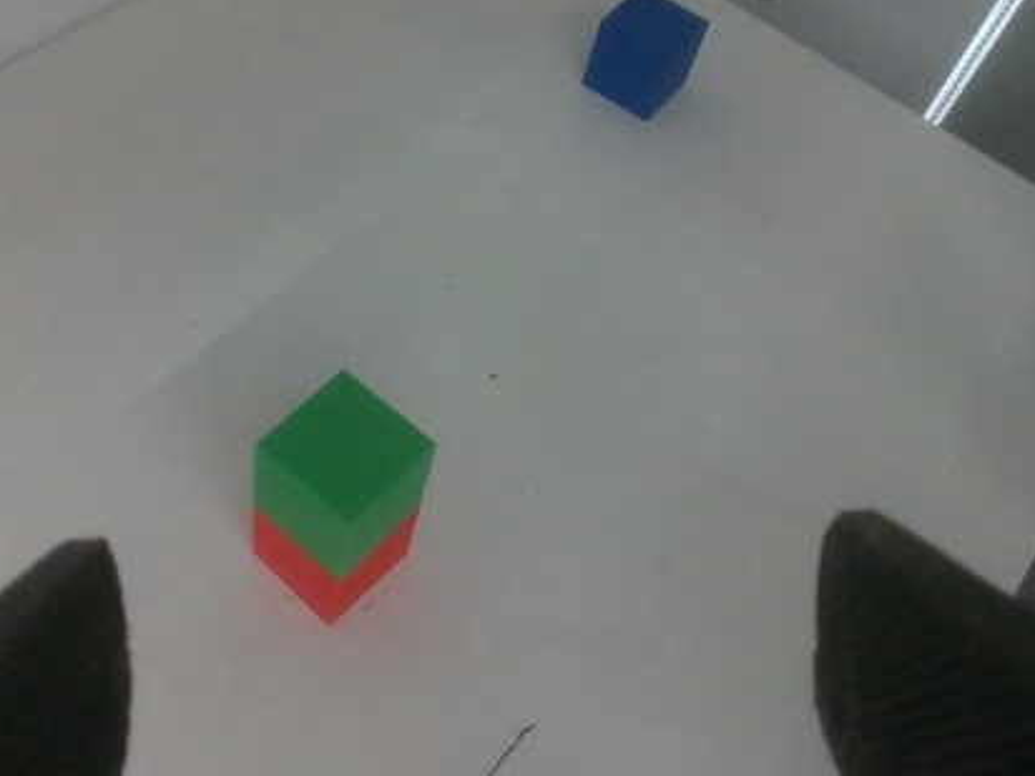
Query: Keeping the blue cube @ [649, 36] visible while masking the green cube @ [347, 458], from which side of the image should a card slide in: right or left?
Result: left
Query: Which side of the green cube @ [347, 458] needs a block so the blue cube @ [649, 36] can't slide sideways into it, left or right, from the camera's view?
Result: right
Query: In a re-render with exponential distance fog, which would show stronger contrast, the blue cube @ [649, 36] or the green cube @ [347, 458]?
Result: the green cube
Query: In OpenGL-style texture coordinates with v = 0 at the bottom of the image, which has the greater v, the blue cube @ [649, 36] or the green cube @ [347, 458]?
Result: the blue cube
